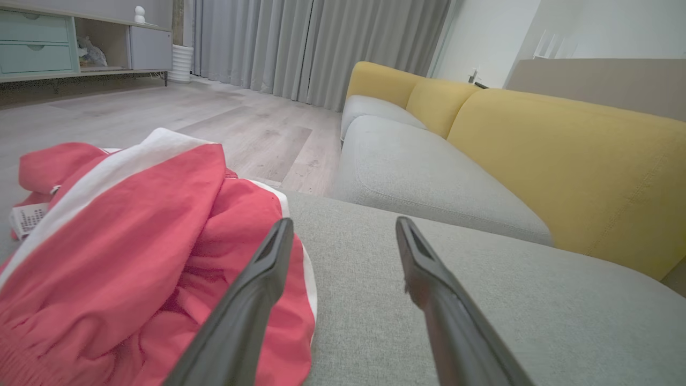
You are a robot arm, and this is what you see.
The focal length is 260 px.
What's the camera's distance to the garment at pixel (134, 251)? A rough figure will do. Say it as you would aloud.
Seventeen centimetres
Distance between the TV cabinet at pixel (64, 43) and the garment at pixel (134, 251) please
A rough figure will do. Say it as you would aloud.
Two hundred sixteen centimetres
how far is it the spot at pixel (535, 328) to the spot at pixel (199, 313)
A rough figure will do. Say it as you would aloud.
Thirty-one centimetres
I need to know which is nearer the camera, the TV cabinet at pixel (64, 43) or the spot at pixel (609, 271).
The spot at pixel (609, 271)
am i right that the spot at pixel (199, 313) is further from camera than the spot at pixel (367, 43)
Nope
Estimate the distance from the camera to the spot at pixel (280, 41). A rough figure will do. Say it as you would aloud.
Three hundred sixteen centimetres
The spot at pixel (535, 328): more than 20 centimetres from the lens or not?
Yep
Give me the range from the camera to the spot at pixel (544, 51). A rough figure will do. Say it as you would aloud.
One hundred fifty-two centimetres
